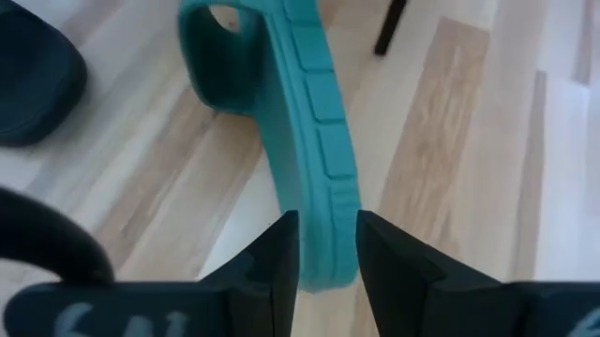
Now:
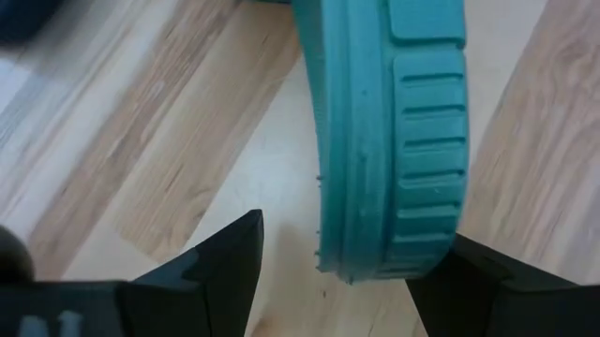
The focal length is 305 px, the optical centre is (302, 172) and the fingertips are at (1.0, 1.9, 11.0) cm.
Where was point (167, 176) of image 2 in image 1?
[171, 242]
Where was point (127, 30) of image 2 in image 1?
[126, 134]
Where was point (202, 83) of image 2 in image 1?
[193, 173]
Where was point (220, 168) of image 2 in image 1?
[212, 234]
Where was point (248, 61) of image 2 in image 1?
[227, 156]
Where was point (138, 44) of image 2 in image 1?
[136, 144]
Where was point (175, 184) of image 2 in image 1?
[178, 247]
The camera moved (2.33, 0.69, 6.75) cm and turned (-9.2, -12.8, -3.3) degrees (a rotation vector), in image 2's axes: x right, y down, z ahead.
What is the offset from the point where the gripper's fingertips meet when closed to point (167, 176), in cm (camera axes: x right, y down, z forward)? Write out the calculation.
Same point in image 1: (171, 242)
Lens distortion: small
With the camera's turn undone = (171, 242) rotated by (9.2, 12.8, 3.3) degrees = (246, 184)
Parallax in x = 246 - 167 = 79 px
Pixels from centre = 246 - 302 = -56 px
Depth = (focal length * move right - pixels from centre * move ahead) / parallax = (305 * 2.33 - (-56) * 6.75) / 79 = (710.65 - (-378)) / 79 = 1088.65 / 79 = 13.8 cm
Right of the camera = (x - centre x) * depth / focal length = (167 - 302) * 13.8 / 305 = -6.1 cm
Down from the camera = (y - centre y) * depth / focal length = (176 - 172) * 13.8 / 305 = 0.2 cm
From the fingertips = (right, down, depth) - fingertips = (-6.1, 0.2, 13.8) - (1.0, 1.9, 11.0) = (-7.1, -1.7, 2.8) cm
Between the fingers? no
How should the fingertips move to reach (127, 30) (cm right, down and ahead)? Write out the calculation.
Same point in image 1: (126, 134)
Lens distortion: small
With the camera's turn undone = (126, 134) rotated by (9.2, 12.8, 3.3) degrees = (207, 81)
Parallax in x = 207 - 127 = 80 px
Pixels from centre = 207 - 302 = -95 px
Depth = (focal length * move right - pixels from centre * move ahead) / parallax = (305 * 2.33 - (-95) * 6.75) / 80 = (710.65 - (-641.25)) / 80 = 1351.9 / 80 = 16.9 cm
Right of the camera: about -9.8 cm
Down from the camera: about -8.0 cm
From the fingertips = (right, down, depth) - fingertips = (-9.8, -8.0, 16.9) - (1.0, 1.9, 11.0) = (-10.8, -9.9, 5.9) cm
Between the fingers? no
